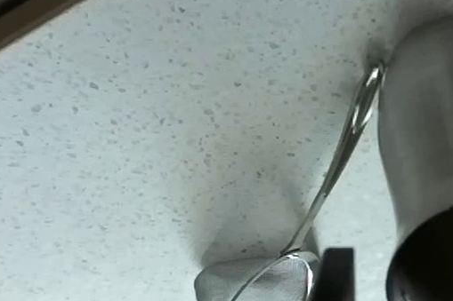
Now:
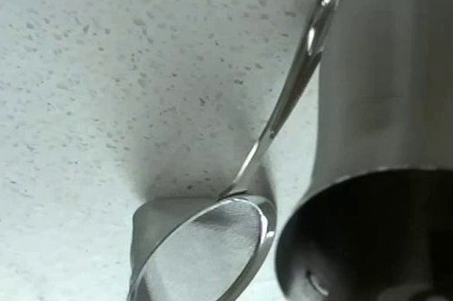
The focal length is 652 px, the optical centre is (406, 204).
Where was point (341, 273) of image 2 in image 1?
[422, 290]
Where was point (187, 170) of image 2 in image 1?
[242, 235]
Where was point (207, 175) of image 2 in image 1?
[260, 238]
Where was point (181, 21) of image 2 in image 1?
[244, 108]
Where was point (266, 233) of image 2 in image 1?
[312, 284]
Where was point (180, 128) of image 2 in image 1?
[238, 198]
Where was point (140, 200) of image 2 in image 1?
[198, 266]
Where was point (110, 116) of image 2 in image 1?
[177, 194]
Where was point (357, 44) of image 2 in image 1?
[414, 114]
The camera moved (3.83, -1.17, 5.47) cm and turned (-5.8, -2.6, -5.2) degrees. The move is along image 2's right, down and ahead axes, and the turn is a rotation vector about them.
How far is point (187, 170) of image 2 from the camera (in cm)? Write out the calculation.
Match in image 1: (242, 235)
Lens distortion: small
Without the rotation = (242, 235) rotated by (5.8, 2.6, 5.2) degrees = (274, 156)
Disparity in x = 274 − 187 = 87 px
Pixels from centre = 274 − 406 = -132 px
Depth = (focal length × move right − pixels from centre × move ahead) ÷ disparity = (652 × 3.83 − (-132) × 5.47) ÷ 87 = (2497.16 − (-722.04)) ÷ 87 = 3219.2 ÷ 87 = 37.0 cm
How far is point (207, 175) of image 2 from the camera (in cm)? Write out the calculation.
Match in image 1: (260, 238)
Lens distortion: small
Without the rotation = (260, 238) rotated by (5.8, 2.6, 5.2) degrees = (291, 160)
Disparity in x = 291 − 207 = 84 px
Pixels from centre = 291 − 406 = -115 px
Depth = (focal length × move right − pixels from centre × move ahead) ÷ disparity = (652 × 3.83 − (-115) × 5.47) ÷ 84 = (2497.16 − (-629.05)) ÷ 84 = 3126.21 ÷ 84 = 37.2 cm
